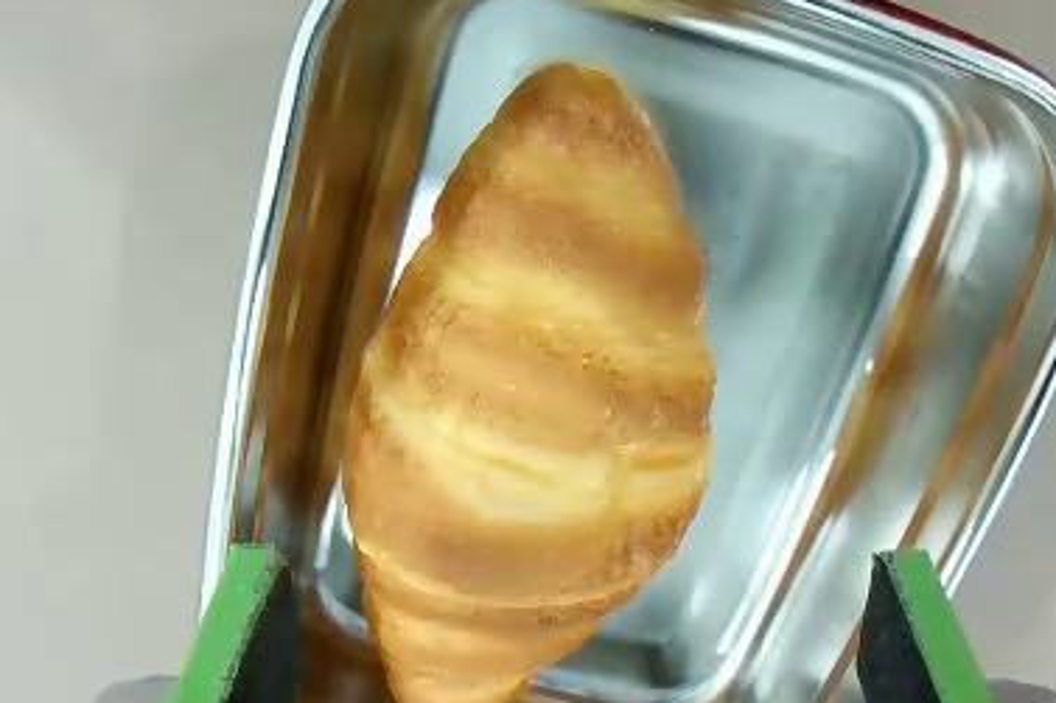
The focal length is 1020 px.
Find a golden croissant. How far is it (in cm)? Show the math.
Location: (530, 452)
Opposite edges: (354, 396), (710, 396)
Span in the image = 710 - 354 = 356 px
Actual span ≈ 6.3 cm
Distance = focal length · actual span / span in the image = 1020 · 6.3 / 356 = 18.1 cm
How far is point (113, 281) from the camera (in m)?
0.21
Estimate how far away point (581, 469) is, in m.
0.17
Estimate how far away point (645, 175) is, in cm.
17.1
